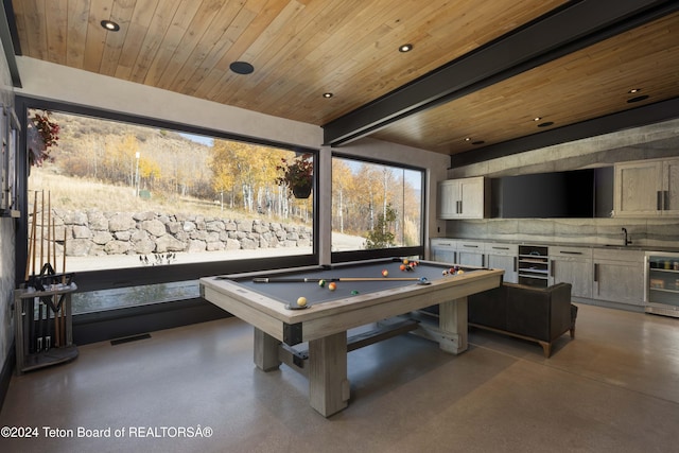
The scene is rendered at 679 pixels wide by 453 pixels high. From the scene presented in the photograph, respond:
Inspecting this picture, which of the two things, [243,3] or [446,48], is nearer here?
[243,3]

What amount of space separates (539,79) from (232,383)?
13.9ft

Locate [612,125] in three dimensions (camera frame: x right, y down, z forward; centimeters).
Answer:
(402, -148, 479)

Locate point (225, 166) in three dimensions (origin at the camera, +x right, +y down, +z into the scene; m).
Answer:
(-1.51, -0.80, 4.30)

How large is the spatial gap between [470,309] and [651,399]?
1.51 metres

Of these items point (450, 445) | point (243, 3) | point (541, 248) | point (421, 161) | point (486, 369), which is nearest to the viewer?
point (450, 445)

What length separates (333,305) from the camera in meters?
1.98

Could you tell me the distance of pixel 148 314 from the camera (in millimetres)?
3615

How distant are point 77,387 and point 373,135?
486 cm

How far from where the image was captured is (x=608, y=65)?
3260 millimetres

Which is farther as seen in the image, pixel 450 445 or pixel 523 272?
pixel 523 272

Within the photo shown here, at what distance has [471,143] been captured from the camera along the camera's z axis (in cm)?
623

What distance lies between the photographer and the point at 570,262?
504cm

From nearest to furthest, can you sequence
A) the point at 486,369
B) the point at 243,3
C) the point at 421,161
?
the point at 243,3 → the point at 486,369 → the point at 421,161

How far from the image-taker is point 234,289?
2.33 metres

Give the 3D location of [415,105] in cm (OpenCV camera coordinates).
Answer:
(81, -129, 347)

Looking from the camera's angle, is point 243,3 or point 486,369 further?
point 486,369

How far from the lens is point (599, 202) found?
5098 millimetres

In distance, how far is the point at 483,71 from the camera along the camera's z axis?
9.24ft

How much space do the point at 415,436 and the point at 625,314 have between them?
4.23 meters

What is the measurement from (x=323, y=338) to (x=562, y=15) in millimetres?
2832

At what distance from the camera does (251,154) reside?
4.52m

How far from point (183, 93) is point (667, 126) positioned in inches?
253
